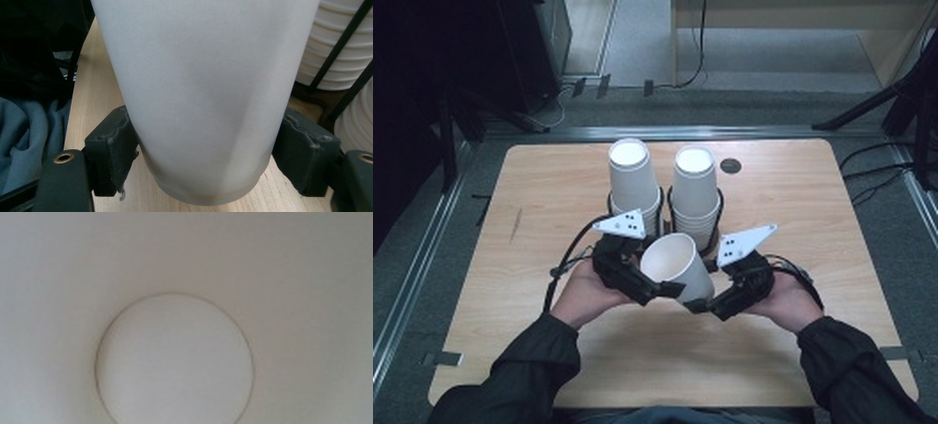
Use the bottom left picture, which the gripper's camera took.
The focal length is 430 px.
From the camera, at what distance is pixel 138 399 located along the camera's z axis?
0.152 m

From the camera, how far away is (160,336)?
0.157 m

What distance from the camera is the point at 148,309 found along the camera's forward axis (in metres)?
0.158

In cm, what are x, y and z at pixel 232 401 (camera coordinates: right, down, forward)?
(1.5, 2.8, 14.9)

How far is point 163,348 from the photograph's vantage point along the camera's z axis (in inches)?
6.13

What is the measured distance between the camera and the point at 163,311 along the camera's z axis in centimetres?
15.8

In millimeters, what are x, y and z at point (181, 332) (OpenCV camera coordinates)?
(-2, 5, 156)

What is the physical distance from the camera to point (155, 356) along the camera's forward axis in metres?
0.155

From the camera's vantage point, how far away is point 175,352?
0.509 feet

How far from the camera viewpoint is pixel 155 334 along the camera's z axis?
0.157 metres

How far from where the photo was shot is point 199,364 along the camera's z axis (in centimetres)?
15.3
